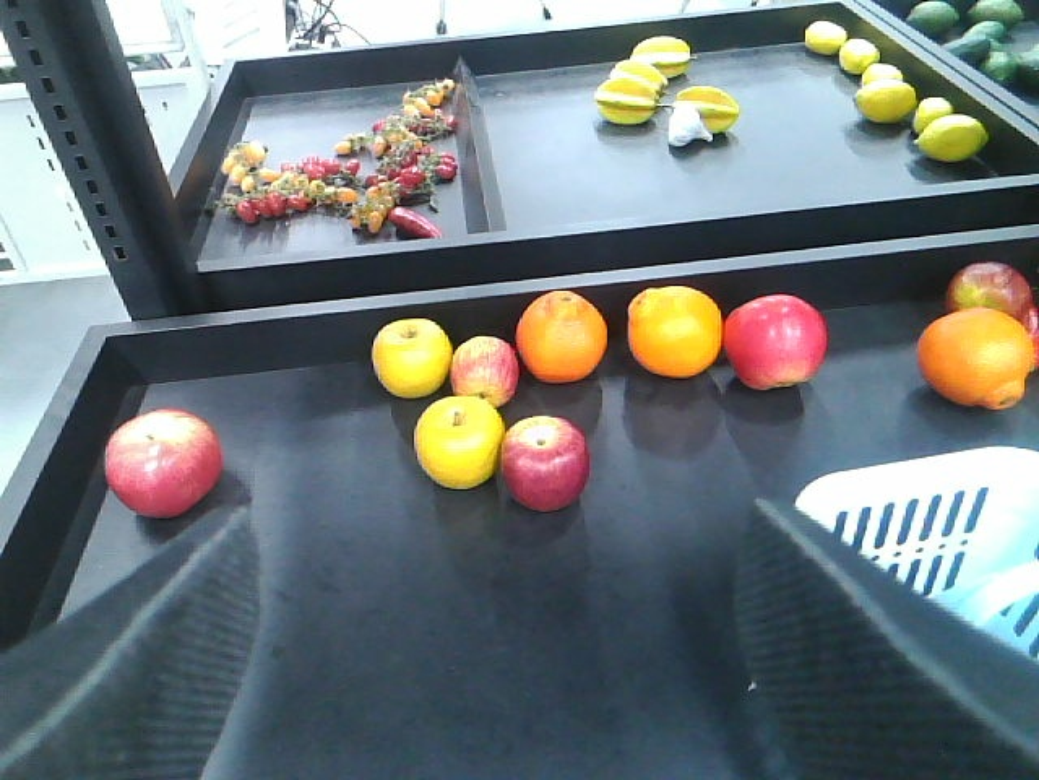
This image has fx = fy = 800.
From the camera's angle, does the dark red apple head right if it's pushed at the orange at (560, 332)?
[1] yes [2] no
1
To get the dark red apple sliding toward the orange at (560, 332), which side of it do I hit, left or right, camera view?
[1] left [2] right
1
